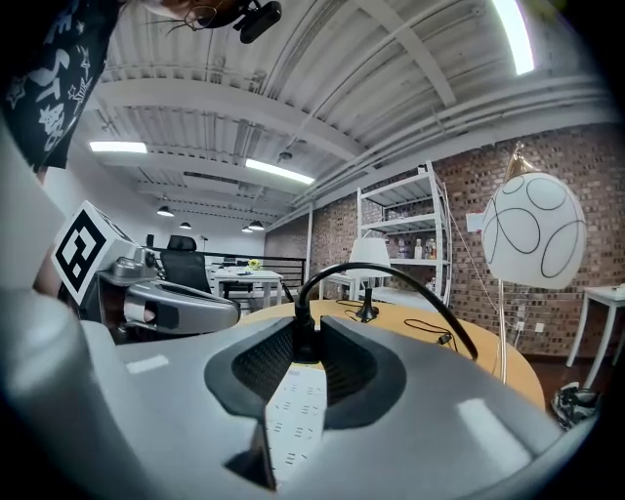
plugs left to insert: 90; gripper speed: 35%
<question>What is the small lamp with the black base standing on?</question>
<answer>The small lamp is on the round wooden table.</answer>
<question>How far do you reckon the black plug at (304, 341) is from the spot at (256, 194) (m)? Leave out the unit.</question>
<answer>3.96</answer>
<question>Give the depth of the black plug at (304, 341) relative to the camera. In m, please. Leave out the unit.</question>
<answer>0.10</answer>
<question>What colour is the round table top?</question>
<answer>Light orange-brown</answer>
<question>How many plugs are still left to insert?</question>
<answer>90 plugs</answer>
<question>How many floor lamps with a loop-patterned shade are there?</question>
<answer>One</answer>
